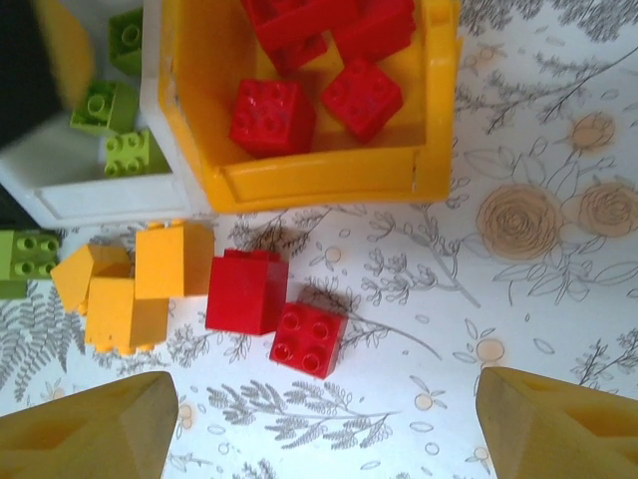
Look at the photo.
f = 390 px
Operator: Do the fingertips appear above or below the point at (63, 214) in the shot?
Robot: below
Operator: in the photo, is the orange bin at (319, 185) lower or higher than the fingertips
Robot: higher
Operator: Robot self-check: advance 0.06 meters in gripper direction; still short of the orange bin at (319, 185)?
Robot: yes
